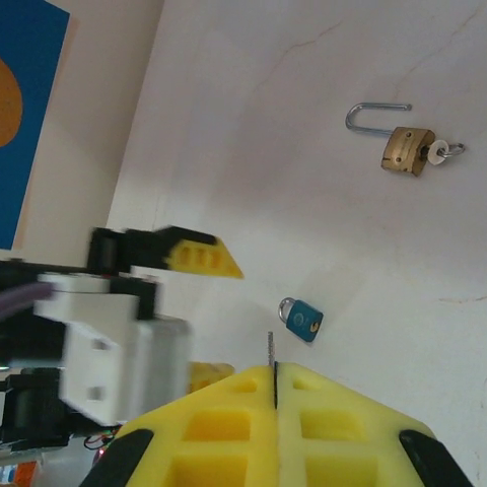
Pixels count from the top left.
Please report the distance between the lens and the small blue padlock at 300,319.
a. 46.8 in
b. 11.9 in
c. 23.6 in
b. 11.9 in
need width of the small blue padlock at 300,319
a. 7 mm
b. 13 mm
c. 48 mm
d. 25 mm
d. 25 mm
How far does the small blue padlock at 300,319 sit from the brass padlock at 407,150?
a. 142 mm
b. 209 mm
a. 142 mm
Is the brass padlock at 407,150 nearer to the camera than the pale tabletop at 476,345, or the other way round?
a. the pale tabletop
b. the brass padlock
a. the pale tabletop
